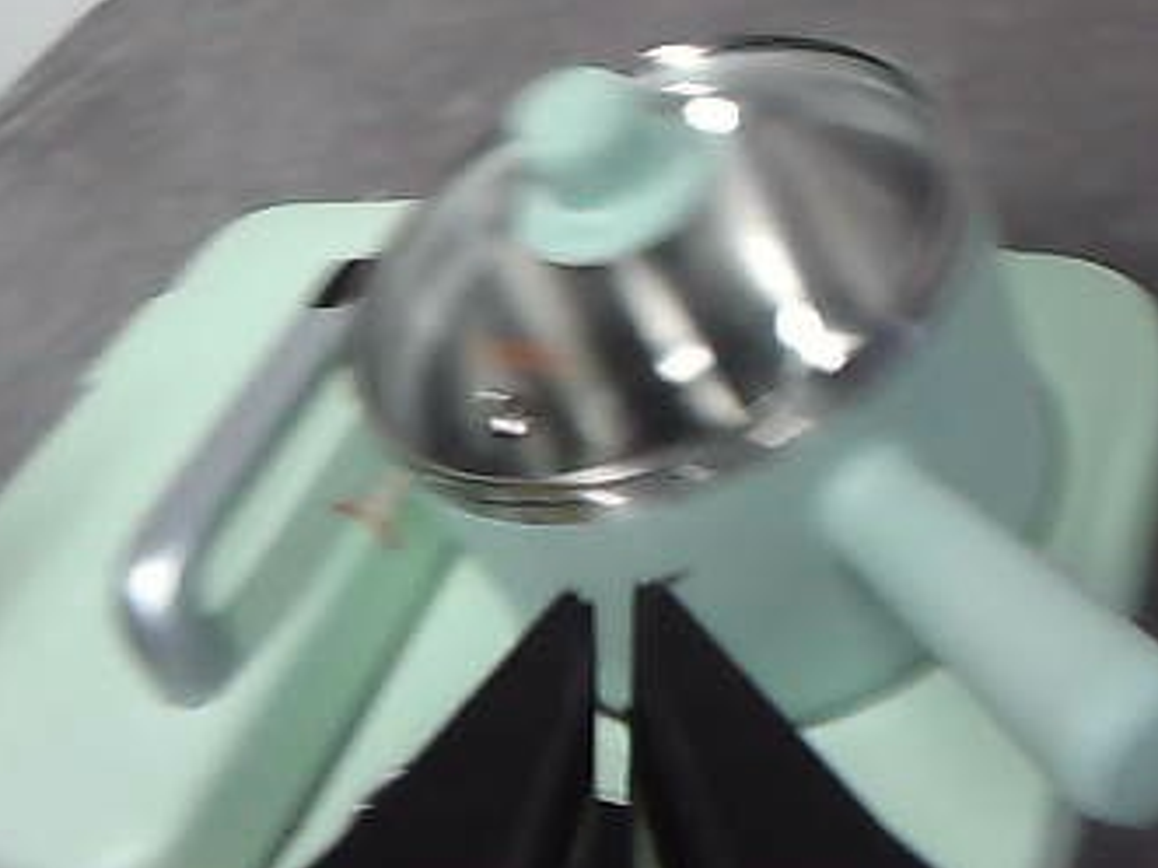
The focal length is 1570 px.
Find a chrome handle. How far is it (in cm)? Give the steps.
Pixel: (183, 645)
Edges: (157, 682), (267, 357)
Size in the image = √((267 − 157)² + (682 − 357)²) = 343 px
True size ≈ 9.1 cm
Distance from the camera = focal length × true size ÷ size in the image = 1570 × 9.1 ÷ 343 = 41.7 cm
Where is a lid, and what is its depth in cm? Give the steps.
Pixel: (697, 243)
Edges: (355, 367), (950, 169)
Size in the image = √((950 − 355)² + (367 − 169)²) = 627 px
True size ≈ 15.0 cm
Distance from the camera = focal length × true size ÷ size in the image = 1570 × 15.0 ÷ 627 = 37.6 cm
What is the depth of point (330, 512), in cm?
43.1
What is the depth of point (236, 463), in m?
0.414
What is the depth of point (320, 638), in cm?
41.6
